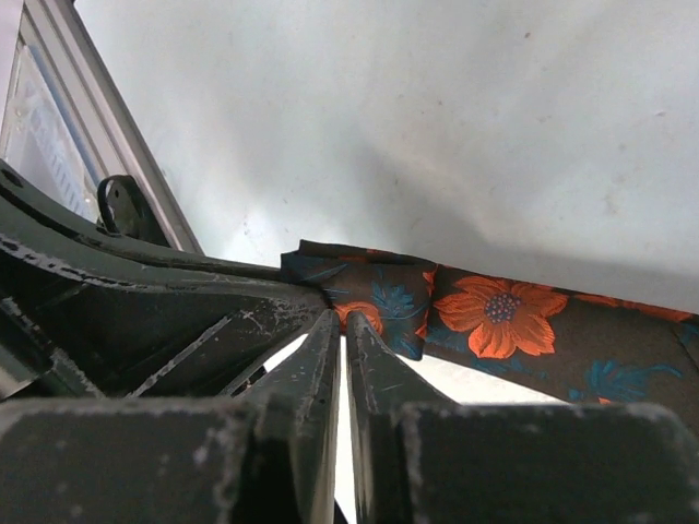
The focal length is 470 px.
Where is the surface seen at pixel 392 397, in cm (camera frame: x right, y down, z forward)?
(0.7, 2.3, 8.0)

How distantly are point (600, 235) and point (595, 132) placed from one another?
1.29 inches

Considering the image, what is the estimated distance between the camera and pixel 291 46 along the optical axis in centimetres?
22.2

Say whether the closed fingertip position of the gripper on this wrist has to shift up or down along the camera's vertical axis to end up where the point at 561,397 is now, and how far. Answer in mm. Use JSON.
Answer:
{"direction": "down", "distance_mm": 27}

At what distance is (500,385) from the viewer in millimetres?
187

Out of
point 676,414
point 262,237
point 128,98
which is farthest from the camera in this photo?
point 128,98

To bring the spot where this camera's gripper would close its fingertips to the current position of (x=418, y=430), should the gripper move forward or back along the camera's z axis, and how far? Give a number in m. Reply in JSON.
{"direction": "back", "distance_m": 0.116}

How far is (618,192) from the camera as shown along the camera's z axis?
0.148 metres

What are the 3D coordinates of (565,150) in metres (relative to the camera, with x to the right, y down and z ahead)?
(0.071, -0.037, 0.155)

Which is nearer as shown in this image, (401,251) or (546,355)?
(546,355)

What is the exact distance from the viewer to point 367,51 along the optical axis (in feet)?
0.644

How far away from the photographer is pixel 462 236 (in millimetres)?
185

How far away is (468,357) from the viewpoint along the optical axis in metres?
0.170

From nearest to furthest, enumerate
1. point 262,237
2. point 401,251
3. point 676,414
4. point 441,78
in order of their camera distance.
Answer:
point 676,414 < point 441,78 < point 401,251 < point 262,237

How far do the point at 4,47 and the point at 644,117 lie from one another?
53.7 centimetres

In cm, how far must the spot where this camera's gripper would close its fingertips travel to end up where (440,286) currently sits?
4.3

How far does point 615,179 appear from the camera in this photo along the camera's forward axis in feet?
0.486

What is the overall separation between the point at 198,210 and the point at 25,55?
0.283 metres

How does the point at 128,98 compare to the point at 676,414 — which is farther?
the point at 128,98

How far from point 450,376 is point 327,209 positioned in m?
0.095

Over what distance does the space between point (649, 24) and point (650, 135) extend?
0.103 feet

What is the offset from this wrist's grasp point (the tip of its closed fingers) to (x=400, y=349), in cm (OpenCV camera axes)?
(2.1, 1.4, 2.3)

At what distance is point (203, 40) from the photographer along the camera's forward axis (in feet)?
0.861

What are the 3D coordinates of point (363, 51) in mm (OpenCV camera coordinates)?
(6, -89, 198)

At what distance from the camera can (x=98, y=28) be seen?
335 mm

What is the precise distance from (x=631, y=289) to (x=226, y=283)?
0.435 feet

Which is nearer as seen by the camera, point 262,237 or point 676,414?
point 676,414
